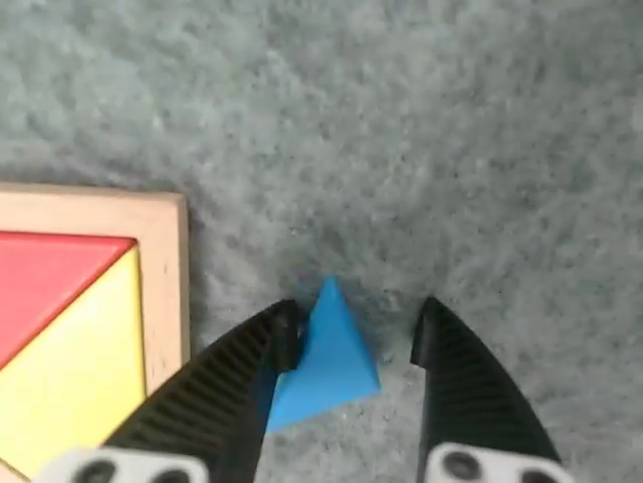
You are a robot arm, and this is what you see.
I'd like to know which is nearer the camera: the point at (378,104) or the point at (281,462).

the point at (378,104)

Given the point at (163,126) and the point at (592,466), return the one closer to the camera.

the point at (163,126)

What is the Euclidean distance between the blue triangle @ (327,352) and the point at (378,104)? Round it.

0.06 m

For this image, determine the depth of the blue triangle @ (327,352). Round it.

0.12 m

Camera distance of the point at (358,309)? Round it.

0.12 m

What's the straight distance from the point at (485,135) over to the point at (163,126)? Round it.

0.08 m

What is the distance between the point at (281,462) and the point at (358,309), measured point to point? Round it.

0.05 m

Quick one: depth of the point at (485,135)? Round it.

0.11 m

